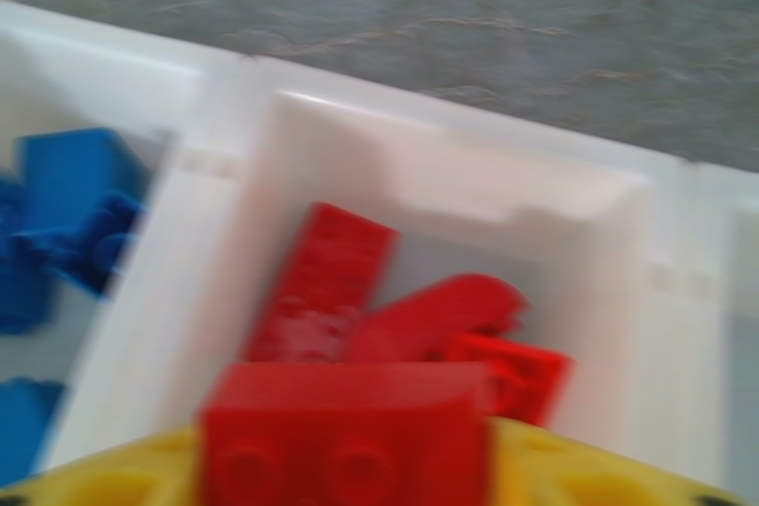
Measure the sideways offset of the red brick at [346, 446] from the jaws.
0.2 cm left
